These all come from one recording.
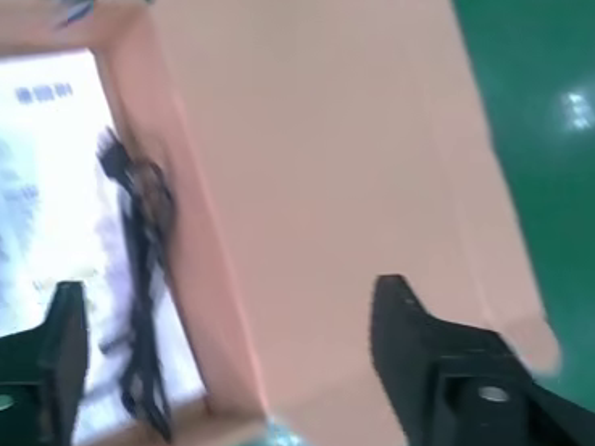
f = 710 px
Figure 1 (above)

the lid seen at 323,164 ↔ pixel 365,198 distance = 36 mm
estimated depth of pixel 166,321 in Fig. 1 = 397 mm
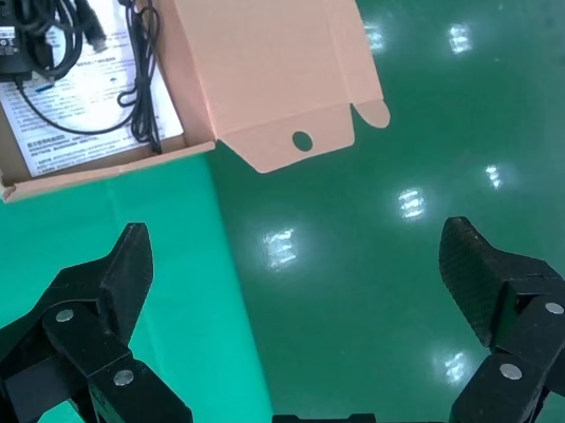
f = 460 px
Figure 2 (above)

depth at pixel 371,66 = 580 mm
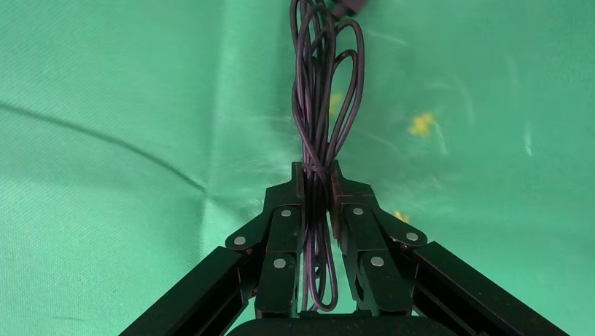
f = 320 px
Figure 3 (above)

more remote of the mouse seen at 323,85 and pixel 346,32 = pixel 346,32
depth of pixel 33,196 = 159 mm
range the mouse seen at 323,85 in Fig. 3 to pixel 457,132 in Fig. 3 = 103 mm
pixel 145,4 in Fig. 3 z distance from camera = 149 mm
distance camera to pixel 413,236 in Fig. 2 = 695 mm
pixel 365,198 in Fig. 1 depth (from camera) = 452 mm
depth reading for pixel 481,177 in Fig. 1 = 534 mm
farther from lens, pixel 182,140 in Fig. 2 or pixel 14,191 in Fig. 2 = pixel 182,140 in Fig. 2
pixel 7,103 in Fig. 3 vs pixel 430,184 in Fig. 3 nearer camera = pixel 7,103 in Fig. 3
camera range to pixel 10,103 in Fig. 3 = 148 mm
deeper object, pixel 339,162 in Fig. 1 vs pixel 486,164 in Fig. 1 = pixel 486,164 in Fig. 1
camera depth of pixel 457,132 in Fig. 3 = 195 mm
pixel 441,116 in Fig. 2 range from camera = 759 mm
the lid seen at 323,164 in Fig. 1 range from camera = 438 mm
